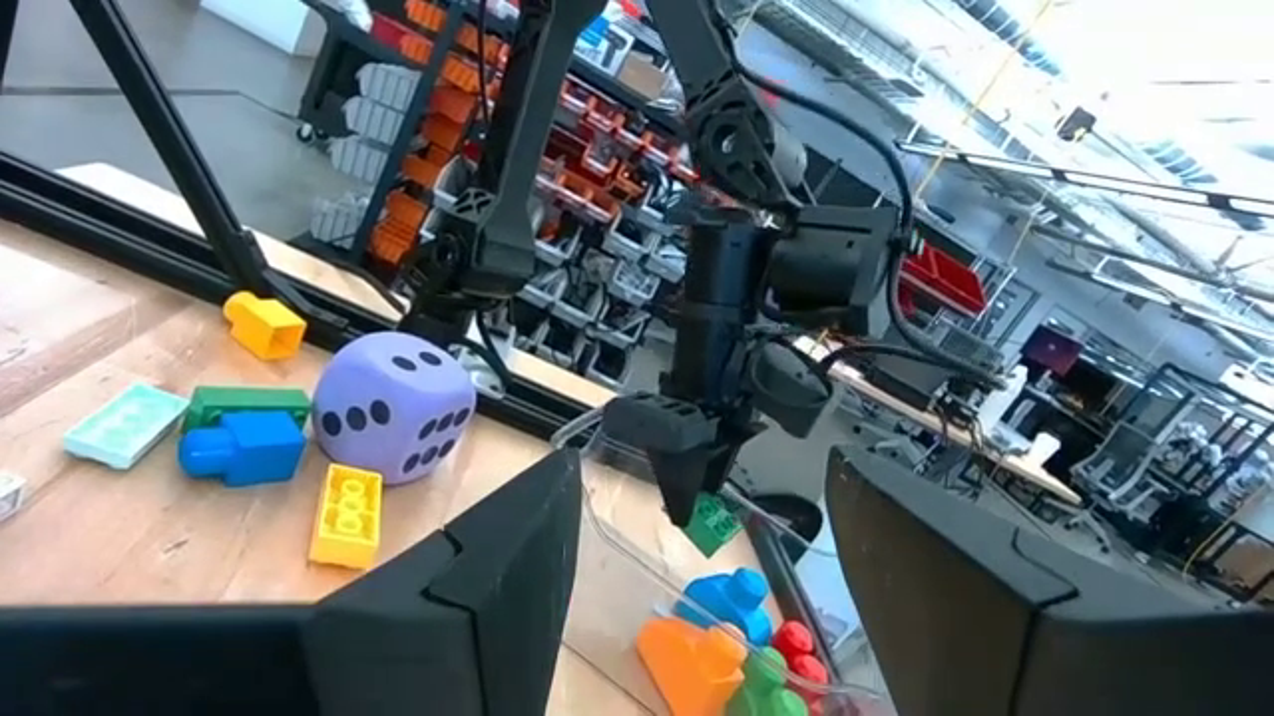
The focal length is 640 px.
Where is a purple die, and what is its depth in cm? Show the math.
Location: (395, 396)
Endpoints: (323, 372), (457, 439)
Apparent size = sqrt((457 - 323)^2 + (439 - 372)^2) = 150 px
Actual size ≈ 10.0 cm
Distance from the camera = focal length * actual size / apparent size = 640 * 10.0 / 150 = 42.7 cm
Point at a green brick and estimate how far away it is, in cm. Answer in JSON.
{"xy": [213, 400], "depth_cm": 37.8}
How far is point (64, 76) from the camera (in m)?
2.852
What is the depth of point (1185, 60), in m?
3.813
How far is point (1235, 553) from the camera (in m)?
4.829
